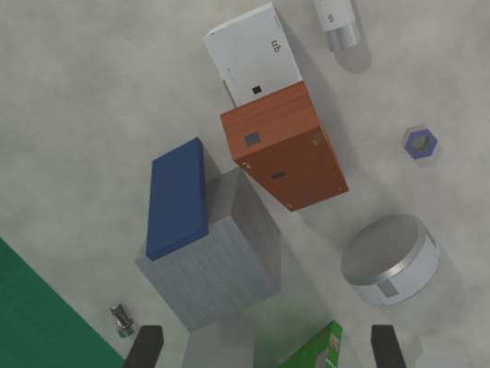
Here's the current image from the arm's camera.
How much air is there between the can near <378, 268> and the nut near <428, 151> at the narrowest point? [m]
0.050 m
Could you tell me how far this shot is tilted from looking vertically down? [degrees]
25°
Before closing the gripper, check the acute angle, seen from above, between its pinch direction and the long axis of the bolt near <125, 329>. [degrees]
76°
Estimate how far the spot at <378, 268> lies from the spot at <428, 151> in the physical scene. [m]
0.112 m
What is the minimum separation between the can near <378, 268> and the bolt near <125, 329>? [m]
0.229 m
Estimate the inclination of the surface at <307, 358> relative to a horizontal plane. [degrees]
74°
